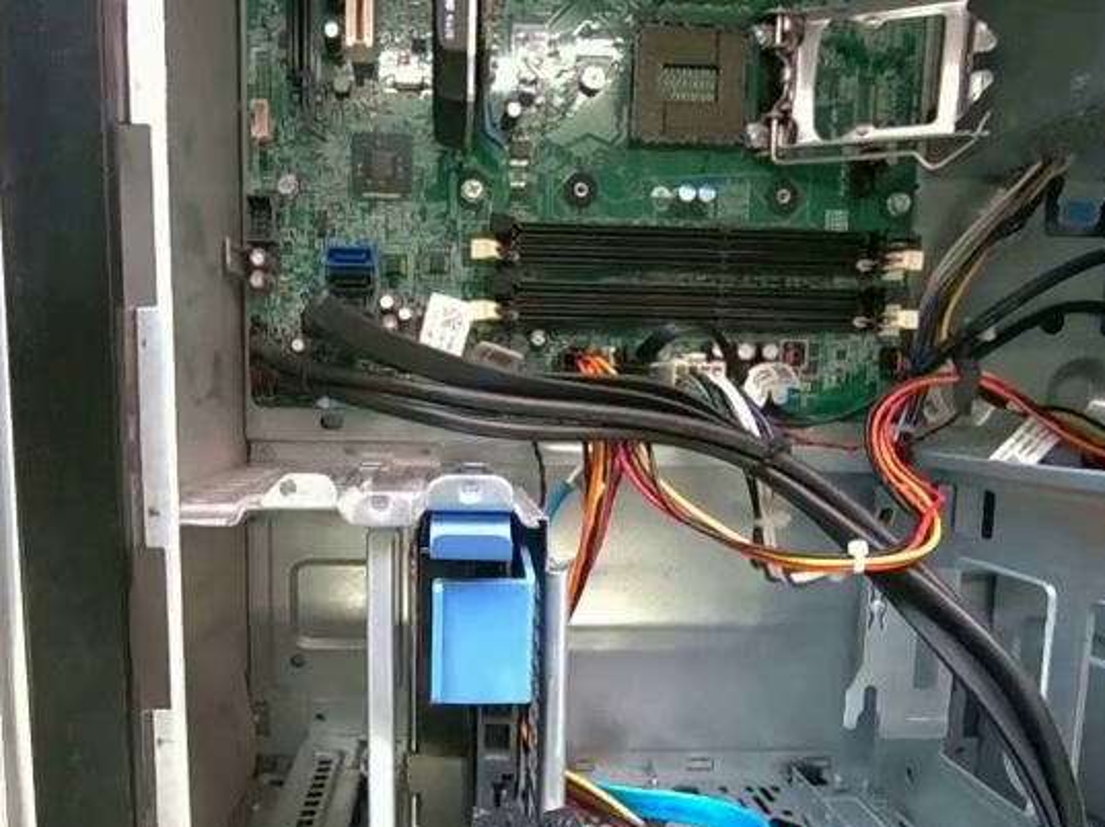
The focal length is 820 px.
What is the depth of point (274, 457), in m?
0.31
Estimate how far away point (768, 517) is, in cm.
26.3
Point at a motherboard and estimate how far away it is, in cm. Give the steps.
Pixel: (544, 165)
Edge pixels: (248, 205), (913, 210)
Size in pixels = √((913 − 248)² + (210 − 205)²) = 665 px
True size ≈ 24.2 cm
Depth = focal length × true size ÷ size in pixels = 820 × 24.2 ÷ 665 = 29.8 cm
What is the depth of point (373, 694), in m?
0.17
